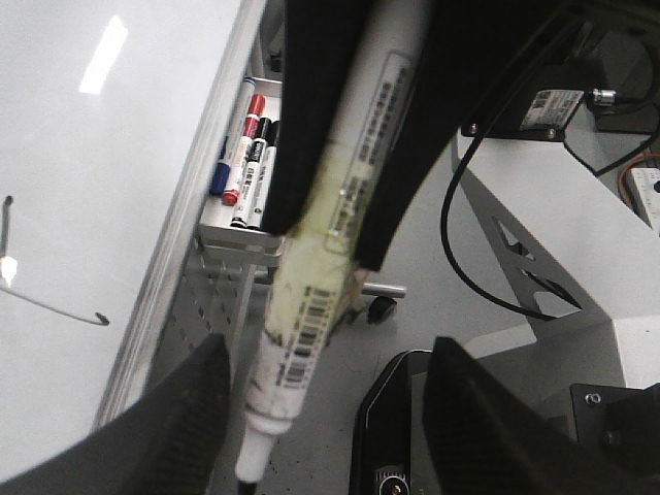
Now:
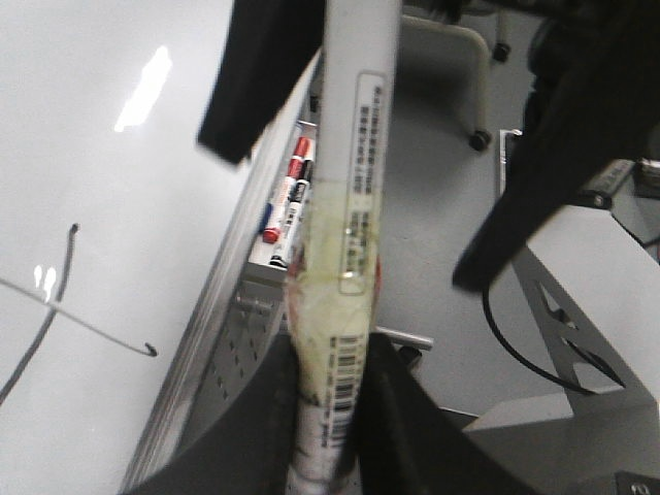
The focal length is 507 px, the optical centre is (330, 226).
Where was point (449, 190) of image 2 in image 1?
hidden
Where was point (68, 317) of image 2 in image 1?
[7, 292]
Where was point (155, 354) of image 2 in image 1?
[106, 323]
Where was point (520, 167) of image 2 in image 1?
moved
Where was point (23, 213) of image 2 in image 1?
out of view
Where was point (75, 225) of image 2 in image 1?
[10, 197]
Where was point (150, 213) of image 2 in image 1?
[87, 179]
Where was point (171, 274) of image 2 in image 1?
[117, 241]
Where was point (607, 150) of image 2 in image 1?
moved
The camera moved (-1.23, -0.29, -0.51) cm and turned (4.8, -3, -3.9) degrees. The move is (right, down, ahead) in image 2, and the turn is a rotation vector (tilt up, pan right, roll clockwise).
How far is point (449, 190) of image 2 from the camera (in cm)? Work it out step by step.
Same point in image 1: hidden, so can't triangulate
Depth by eye ≈ 154.5 cm
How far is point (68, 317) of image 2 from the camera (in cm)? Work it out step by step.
Same point in image 1: (7, 292)
Lens distortion: small
With the camera's turn undone = (7, 292) rotated by (-4.8, 3, 3.9) degrees = (34, 312)
Disparity in x = 34 − 68 = -34 px
Pixels from centre = 34 − 330 = -296 px
Depth = (focal length × move right − pixels from centre × move ahead) / disparity = (507 × (-1.23) − (-296) × (-0.51)) / (-34) = (-623.61 − 150.96) / (-34) = -774.57 / (-34) = 22.8 cm
